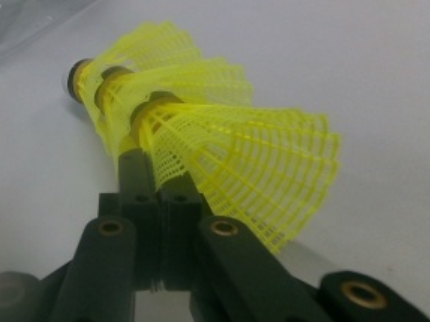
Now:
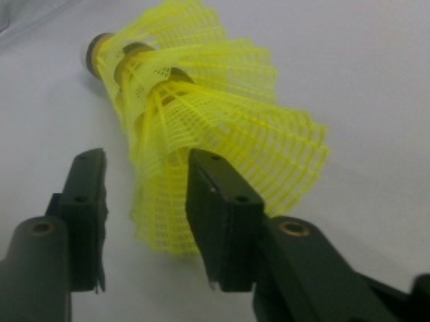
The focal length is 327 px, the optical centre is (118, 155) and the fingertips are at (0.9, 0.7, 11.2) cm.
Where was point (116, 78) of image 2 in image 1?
[96, 102]
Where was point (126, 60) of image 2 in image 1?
[106, 84]
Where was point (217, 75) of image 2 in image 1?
[196, 93]
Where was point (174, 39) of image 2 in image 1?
[152, 61]
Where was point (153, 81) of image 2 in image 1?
[134, 103]
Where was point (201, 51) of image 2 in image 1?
[178, 71]
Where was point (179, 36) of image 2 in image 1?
[156, 58]
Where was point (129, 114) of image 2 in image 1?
[113, 136]
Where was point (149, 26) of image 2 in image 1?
[126, 50]
